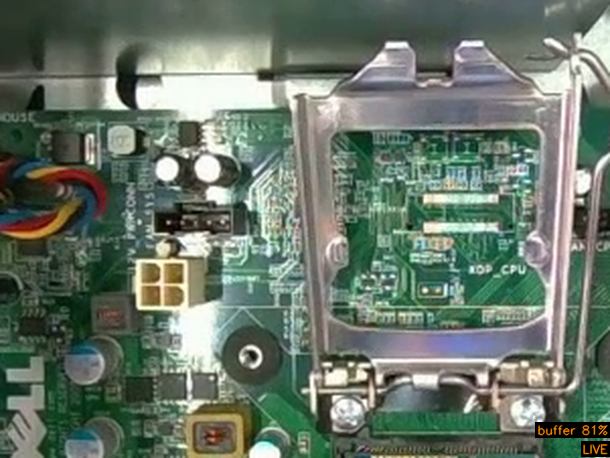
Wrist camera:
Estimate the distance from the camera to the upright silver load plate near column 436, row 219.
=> approximately 15.8cm
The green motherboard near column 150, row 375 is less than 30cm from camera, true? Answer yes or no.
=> yes
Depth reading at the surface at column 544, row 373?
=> approximately 15.1cm
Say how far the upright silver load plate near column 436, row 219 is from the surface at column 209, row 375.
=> approximately 5.5cm
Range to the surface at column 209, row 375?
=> approximately 16.4cm
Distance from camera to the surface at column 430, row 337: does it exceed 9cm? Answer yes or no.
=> yes
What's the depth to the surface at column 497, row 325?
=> approximately 15.6cm
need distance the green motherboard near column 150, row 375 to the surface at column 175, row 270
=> approximately 2.4cm
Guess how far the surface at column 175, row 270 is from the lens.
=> approximately 15.7cm
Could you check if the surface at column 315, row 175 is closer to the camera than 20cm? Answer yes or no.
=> yes
